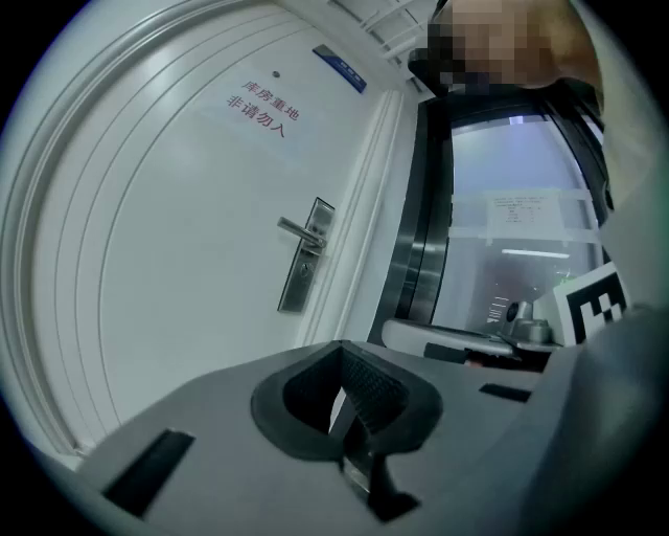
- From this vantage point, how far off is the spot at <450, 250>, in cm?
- About 59 cm
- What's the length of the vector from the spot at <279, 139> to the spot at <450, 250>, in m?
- About 0.73 m
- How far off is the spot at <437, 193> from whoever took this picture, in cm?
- About 67 cm
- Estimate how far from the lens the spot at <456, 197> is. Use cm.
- About 62 cm
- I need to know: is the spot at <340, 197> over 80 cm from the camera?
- Nope
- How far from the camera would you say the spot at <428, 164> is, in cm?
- About 68 cm
